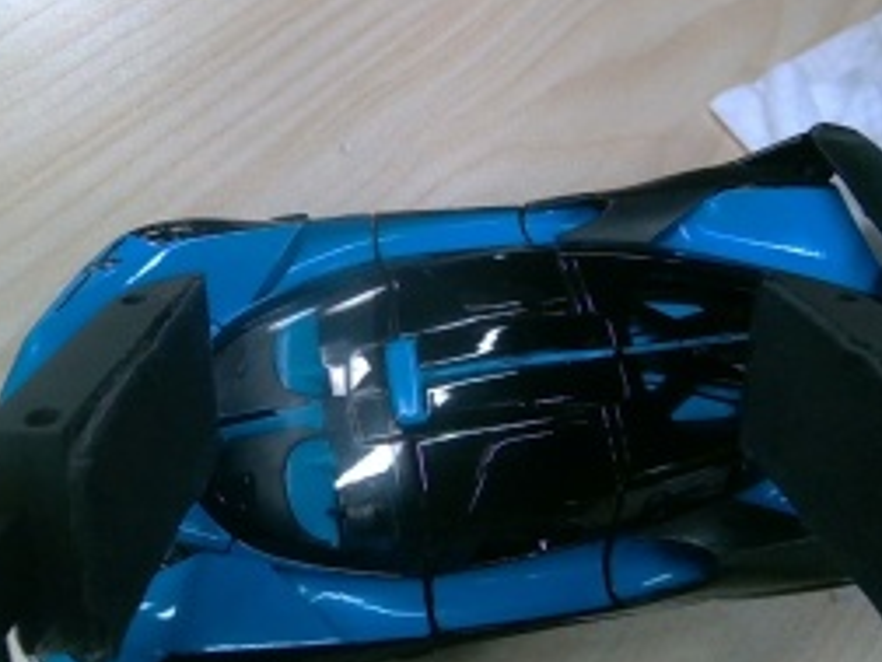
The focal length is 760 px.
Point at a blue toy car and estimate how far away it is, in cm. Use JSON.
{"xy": [484, 478], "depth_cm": 9.8}
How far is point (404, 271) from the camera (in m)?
0.112
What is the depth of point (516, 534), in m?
0.099
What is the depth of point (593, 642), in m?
0.119
